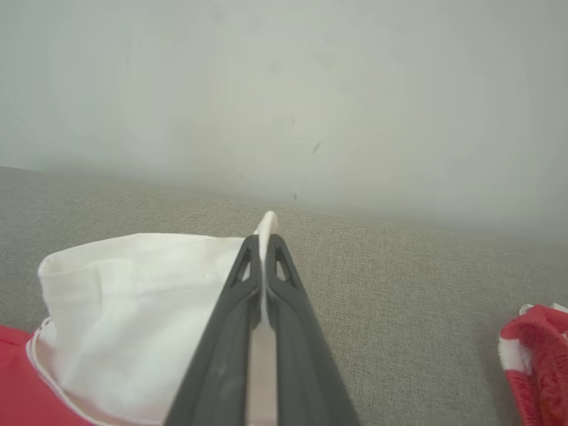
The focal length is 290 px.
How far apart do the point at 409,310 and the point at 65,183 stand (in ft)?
1.364

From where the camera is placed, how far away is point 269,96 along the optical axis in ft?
1.222

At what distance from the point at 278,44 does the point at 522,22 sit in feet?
0.766

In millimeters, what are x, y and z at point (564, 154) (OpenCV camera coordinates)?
(313, -65, 324)

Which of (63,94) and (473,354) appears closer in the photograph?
(473,354)

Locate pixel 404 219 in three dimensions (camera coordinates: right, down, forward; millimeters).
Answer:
(180, 10, 444)

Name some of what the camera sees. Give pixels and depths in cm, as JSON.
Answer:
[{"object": "pale wall", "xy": [273, 88], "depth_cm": 36.4}]

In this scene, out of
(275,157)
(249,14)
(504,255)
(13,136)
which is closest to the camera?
(504,255)

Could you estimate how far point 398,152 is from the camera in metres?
0.377

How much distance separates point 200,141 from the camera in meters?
0.450

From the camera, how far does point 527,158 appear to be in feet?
1.108

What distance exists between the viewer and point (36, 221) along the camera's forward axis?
0.958ft

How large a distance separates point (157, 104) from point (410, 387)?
1.483 feet

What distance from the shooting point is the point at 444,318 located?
0.698 feet

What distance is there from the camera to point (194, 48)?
0.355 metres

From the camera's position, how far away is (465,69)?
0.974ft

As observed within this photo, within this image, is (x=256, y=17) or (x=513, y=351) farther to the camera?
(x=256, y=17)

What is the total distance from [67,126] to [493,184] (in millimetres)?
685
